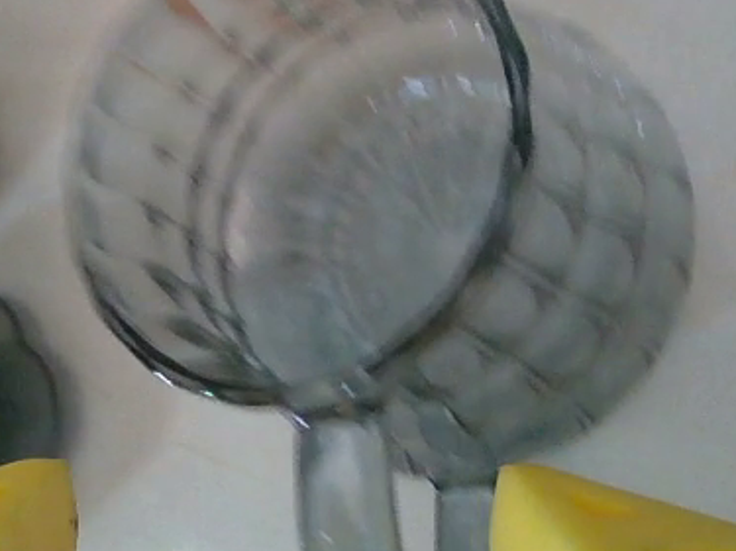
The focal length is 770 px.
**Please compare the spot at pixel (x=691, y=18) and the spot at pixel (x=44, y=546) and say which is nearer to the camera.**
spot at pixel (x=44, y=546)

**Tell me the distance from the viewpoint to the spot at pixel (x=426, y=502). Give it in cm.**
19.2

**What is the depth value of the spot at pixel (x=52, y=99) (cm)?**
25.7

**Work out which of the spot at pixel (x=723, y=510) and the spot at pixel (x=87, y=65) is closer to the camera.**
spot at pixel (x=723, y=510)

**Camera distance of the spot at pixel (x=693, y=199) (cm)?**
17.8

